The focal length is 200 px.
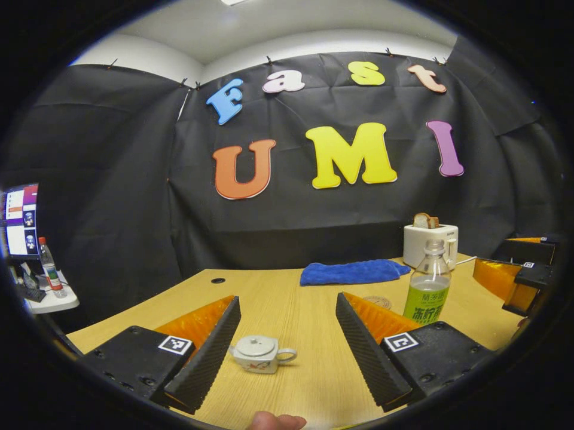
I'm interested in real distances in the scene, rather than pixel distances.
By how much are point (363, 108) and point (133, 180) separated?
109.4 centimetres

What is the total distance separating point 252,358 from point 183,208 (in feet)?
2.787

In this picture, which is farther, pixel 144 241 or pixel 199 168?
pixel 199 168

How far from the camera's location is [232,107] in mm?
835

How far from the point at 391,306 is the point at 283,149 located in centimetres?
73.8

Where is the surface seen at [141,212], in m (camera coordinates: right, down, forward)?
(-0.668, -0.016, 0.693)

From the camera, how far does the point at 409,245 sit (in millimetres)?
534

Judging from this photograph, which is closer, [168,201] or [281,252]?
[281,252]

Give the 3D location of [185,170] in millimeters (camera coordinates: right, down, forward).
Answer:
(-507, -255, 834)

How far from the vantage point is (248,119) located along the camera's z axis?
81.7 centimetres

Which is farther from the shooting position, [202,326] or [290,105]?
[290,105]

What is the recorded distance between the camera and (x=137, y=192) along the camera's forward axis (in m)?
0.682

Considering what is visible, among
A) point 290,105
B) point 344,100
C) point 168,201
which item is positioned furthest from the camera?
point 168,201

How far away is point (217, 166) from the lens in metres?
0.829

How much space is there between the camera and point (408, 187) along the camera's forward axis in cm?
61.1

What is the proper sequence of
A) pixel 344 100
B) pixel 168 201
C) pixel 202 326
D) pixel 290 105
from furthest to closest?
pixel 168 201, pixel 290 105, pixel 344 100, pixel 202 326

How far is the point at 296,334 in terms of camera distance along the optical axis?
0.292m

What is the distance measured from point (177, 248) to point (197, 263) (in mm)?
128

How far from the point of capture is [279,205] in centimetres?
74.7

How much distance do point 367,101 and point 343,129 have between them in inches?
8.77

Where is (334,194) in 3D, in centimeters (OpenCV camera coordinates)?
(17.8, -8.8, 69.7)

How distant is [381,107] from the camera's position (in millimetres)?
633

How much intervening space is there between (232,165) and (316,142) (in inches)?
15.24
